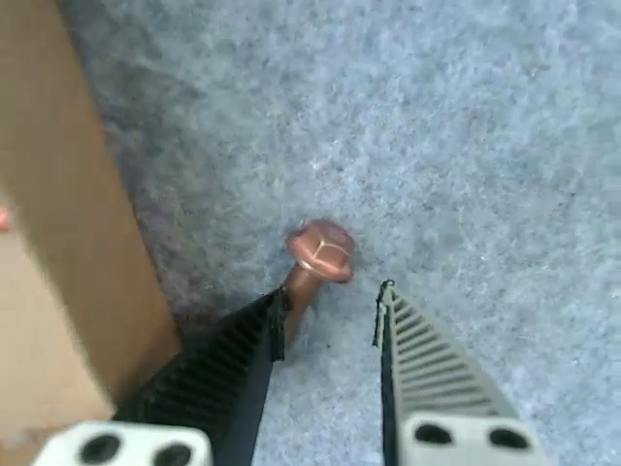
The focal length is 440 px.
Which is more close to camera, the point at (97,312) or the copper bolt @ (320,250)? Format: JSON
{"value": "point at (97,312)"}
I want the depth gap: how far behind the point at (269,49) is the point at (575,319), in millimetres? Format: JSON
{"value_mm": 52}
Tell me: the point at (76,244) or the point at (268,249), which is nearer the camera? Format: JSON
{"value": "point at (76,244)"}
